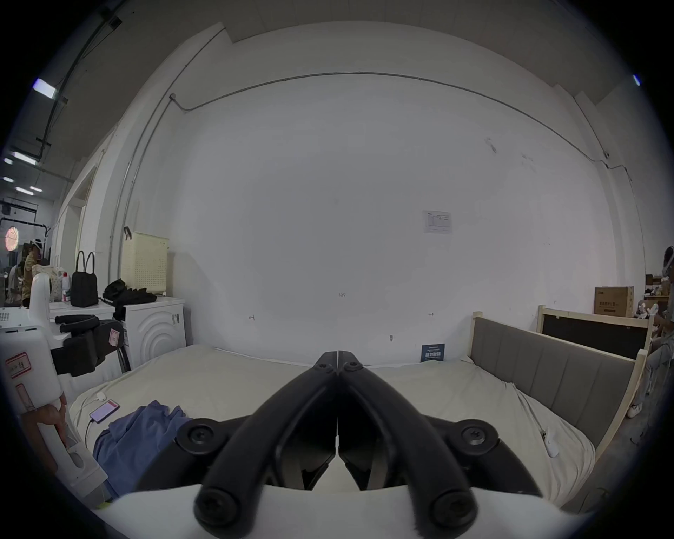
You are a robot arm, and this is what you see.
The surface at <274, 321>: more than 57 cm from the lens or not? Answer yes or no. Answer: Yes.
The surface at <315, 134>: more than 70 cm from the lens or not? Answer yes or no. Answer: Yes.
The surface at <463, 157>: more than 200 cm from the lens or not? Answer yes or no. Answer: No.
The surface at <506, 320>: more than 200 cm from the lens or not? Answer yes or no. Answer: No.
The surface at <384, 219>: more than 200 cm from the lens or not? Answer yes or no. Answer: No.
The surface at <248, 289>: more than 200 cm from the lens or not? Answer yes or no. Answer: No.
